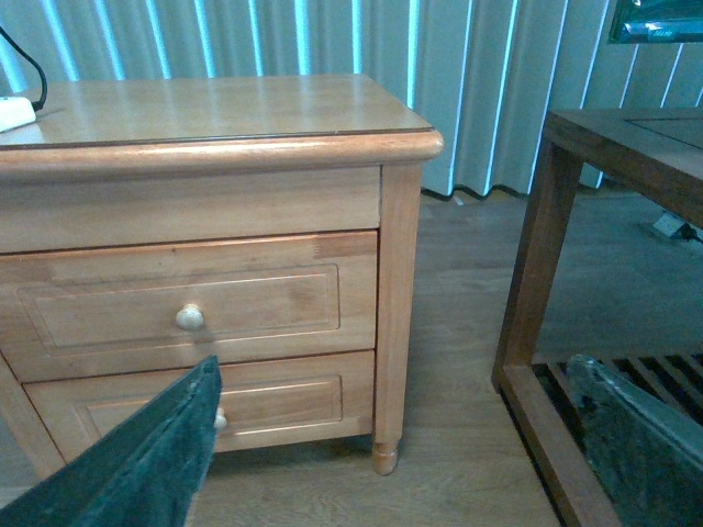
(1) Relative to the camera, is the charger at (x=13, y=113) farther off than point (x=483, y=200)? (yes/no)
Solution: No
